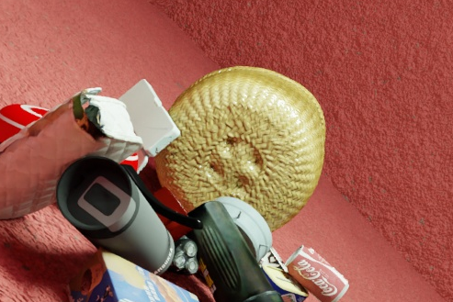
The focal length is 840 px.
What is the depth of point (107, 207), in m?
0.963
